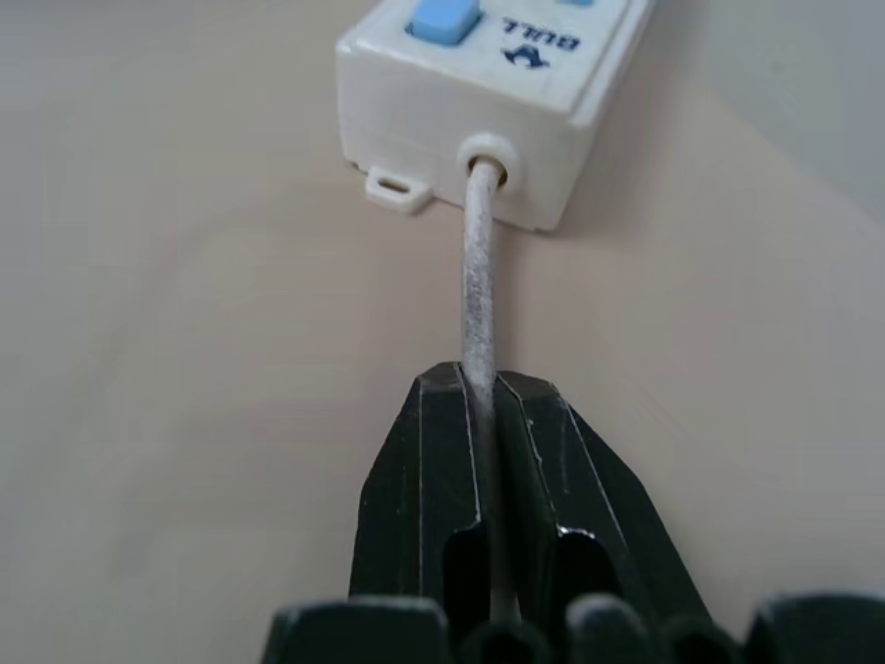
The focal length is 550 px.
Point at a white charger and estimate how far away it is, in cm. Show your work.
Position in the image: (450, 83)
Endpoints: (339, 114), (600, 114)
Apparent size = 600 - 339 = 261 px
Actual size ≈ 6.2 cm
Depth = focal length · actual size / apparent size = 550 · 6.2 / 261 = 13.1 cm
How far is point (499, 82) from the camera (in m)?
0.12
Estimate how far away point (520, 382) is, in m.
0.08
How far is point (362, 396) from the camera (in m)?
0.12
